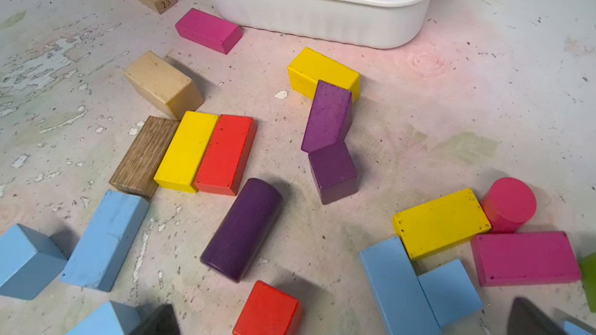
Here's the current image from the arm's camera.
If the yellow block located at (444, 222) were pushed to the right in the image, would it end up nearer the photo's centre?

No

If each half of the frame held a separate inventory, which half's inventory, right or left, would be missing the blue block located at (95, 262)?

Right

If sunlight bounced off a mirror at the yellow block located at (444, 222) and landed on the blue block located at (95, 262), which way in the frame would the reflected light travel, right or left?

Left

